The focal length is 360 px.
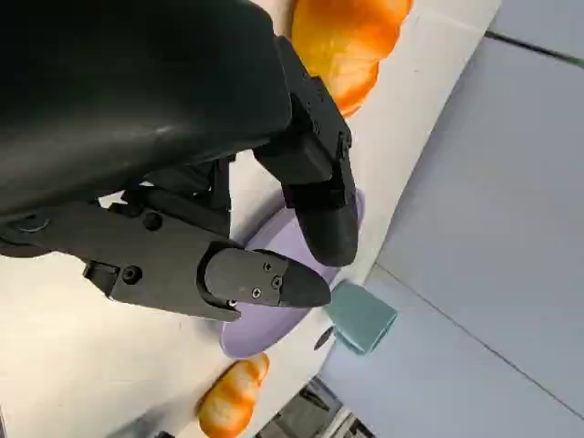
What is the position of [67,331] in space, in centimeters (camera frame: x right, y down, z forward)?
(-12.3, 6.0, 19.0)

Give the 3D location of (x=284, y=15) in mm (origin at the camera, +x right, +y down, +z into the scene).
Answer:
(-7, -111, 191)

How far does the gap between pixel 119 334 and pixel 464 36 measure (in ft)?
1.49

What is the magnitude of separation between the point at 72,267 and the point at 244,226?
121mm

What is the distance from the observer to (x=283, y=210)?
0.915ft

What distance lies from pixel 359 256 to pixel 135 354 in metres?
0.38

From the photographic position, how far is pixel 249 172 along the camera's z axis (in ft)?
0.79

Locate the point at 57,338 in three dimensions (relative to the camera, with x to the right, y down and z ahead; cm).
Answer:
(-12.6, 6.2, 18.7)

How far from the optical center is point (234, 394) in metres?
0.39

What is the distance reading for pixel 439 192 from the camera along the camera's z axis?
538 mm

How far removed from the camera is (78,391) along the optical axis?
0.22m

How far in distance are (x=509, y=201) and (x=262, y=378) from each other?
389 millimetres

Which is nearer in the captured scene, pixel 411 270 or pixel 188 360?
pixel 188 360

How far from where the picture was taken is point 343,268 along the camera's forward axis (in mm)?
541

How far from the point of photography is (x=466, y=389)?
58.8 centimetres

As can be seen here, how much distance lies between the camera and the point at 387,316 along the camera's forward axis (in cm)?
51.8

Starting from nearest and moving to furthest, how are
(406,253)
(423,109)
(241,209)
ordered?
(241,209) < (423,109) < (406,253)

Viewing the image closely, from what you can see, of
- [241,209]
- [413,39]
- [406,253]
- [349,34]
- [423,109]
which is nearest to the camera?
[349,34]

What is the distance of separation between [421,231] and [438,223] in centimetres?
3.4

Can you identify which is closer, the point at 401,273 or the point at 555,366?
the point at 555,366

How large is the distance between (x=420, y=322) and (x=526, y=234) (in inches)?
9.35

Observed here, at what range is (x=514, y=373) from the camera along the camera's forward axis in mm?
525
